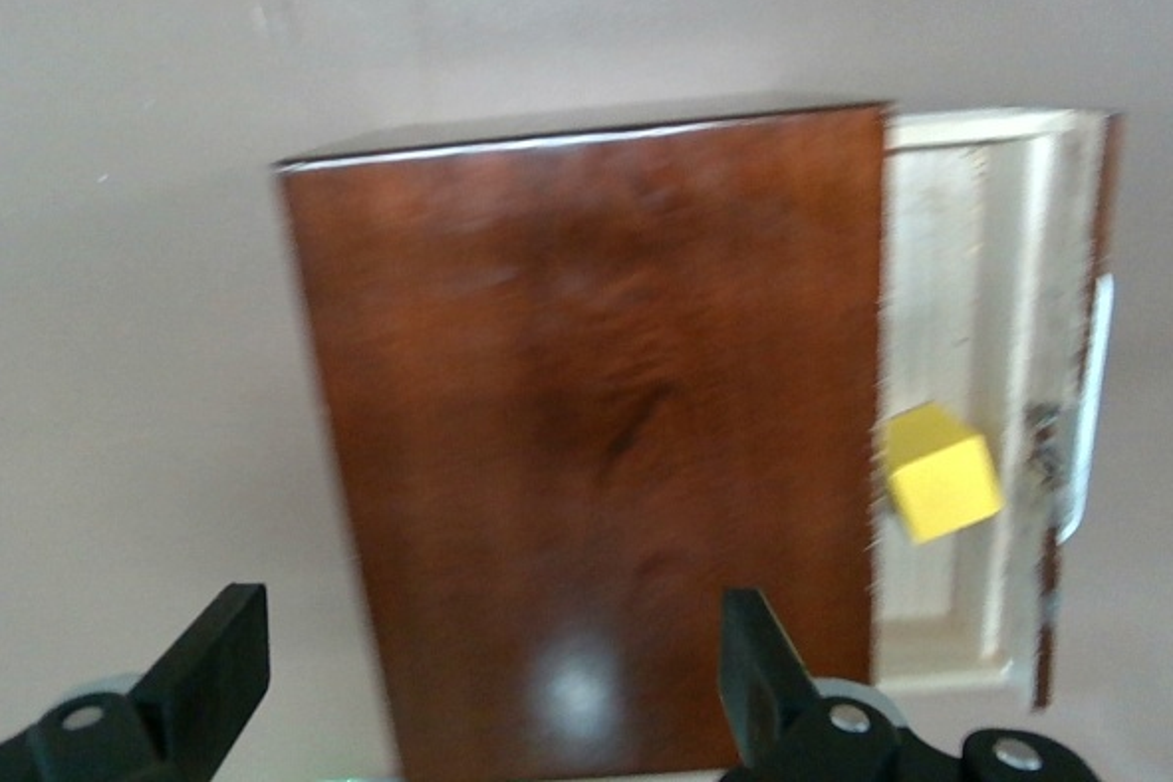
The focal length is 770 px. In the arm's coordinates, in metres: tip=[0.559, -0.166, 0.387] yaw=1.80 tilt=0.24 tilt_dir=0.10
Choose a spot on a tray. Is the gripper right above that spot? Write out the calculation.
Tray: pixel (945, 308)
Going straight down, the gripper lands at: (531, 323)
Offset right in the image ≈ 0.240 m
Offset up in the image ≈ -0.035 m
Image right, in the arm's axes = (cos(yaw), sin(yaw)) = (cos(1.80), sin(1.80)) = (-0.227, 0.974)
Image up, in the arm's axes = (-sin(yaw), cos(yaw)) = (-0.974, -0.227)
Move = offset right × image right + offset up × image up = 0.240 × (-0.227, 0.974) + (-0.035) × (-0.974, -0.227) = (-0.020, 0.242) m
Goal = tip + move = (0.559, -0.166) + (-0.020, 0.242) = (0.539, 0.076) m
Distance to move = √((-0.020)² + 0.242²) = 0.243 m
Lined up (within 0.02 m)? 0.243 ≥ 0.02, so no
